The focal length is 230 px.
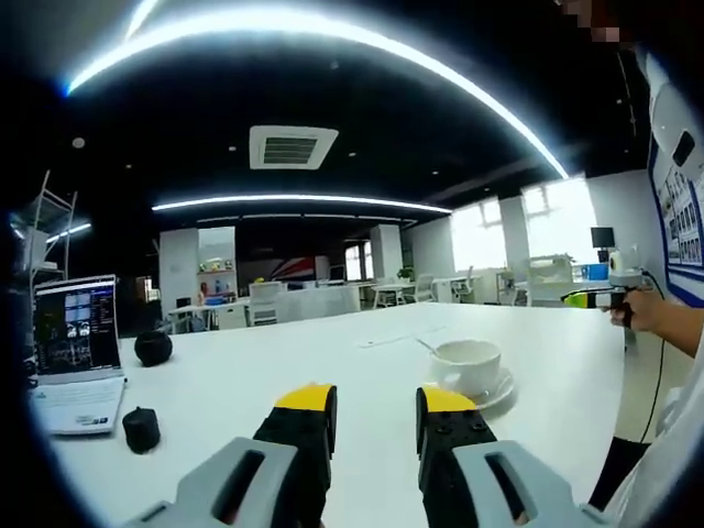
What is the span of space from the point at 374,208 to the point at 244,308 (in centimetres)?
369.1

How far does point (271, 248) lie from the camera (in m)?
5.101

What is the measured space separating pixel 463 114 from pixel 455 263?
166.17 inches

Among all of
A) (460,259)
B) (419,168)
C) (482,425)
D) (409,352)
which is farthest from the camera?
(460,259)

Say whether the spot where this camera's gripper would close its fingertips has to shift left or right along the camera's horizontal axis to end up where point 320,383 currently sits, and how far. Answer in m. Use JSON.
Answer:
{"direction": "left", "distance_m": 0.088}

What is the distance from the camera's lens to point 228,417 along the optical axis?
248 millimetres

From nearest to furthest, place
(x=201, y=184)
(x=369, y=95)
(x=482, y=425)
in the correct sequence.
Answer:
(x=482, y=425) → (x=369, y=95) → (x=201, y=184)

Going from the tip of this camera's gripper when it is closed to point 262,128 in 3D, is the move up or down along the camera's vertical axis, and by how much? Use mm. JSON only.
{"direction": "up", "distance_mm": 1530}

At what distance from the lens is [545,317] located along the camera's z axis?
621mm

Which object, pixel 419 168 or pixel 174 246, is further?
pixel 174 246

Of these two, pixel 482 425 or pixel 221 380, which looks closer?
pixel 482 425

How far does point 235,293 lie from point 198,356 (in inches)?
133.57

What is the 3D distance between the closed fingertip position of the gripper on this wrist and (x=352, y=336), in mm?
621

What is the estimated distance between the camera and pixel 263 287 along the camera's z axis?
2800 millimetres

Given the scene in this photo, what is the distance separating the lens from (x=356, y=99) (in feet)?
5.600

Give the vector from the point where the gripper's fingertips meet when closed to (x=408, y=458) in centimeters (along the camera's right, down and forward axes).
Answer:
(4.1, 12.5, 5.7)

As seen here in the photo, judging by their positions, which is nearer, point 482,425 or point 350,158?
point 482,425

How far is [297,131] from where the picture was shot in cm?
189.0

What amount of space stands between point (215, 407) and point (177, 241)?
556.3 cm

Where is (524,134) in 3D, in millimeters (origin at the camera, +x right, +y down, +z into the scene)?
(1978, -1899, 2044)

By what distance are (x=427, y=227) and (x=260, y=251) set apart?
4.524 metres

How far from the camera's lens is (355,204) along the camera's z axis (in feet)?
15.908

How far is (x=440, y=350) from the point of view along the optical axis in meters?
0.321

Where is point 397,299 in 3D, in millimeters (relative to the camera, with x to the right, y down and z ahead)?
(516, 331, 4389)

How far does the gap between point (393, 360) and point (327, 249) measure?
216.61 inches

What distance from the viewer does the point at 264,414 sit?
0.272 m

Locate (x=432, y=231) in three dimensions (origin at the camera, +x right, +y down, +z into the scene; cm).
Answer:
(174.8, -142.1, 625.3)
